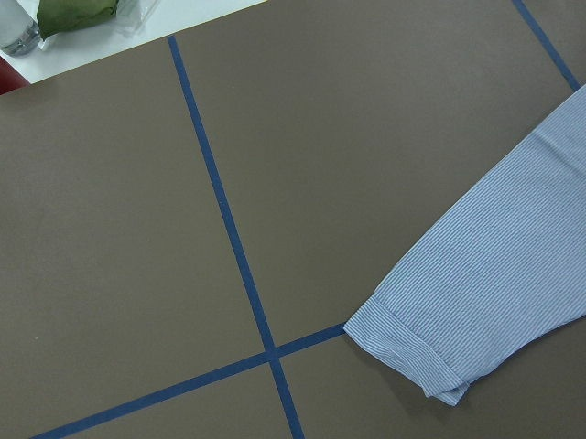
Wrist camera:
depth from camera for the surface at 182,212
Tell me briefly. Around 0.448 meters.
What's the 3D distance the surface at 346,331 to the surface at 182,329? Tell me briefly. Straight line: 0.157 meters.
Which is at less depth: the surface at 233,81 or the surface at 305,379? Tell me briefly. The surface at 305,379 is nearer.
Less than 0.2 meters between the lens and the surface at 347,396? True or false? false
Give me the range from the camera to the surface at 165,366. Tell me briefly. 0.402 meters or so.
